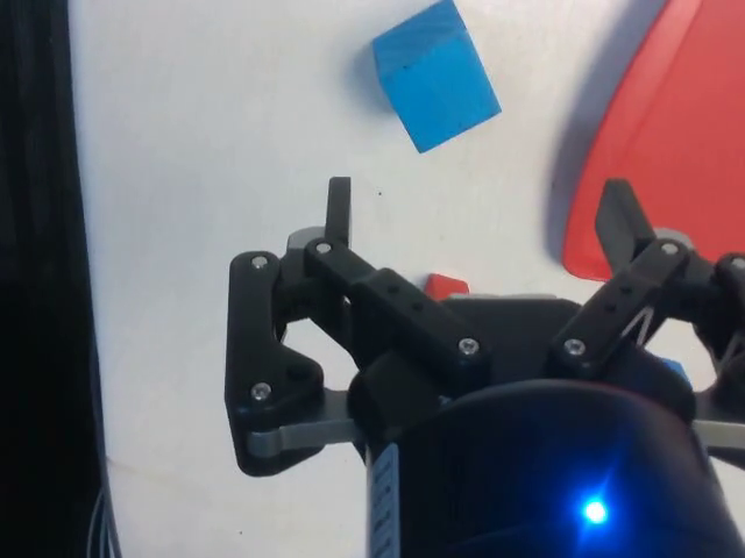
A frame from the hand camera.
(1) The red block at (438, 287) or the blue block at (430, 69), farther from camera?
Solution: red block
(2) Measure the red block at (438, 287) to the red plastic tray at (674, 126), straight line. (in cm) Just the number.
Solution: 18
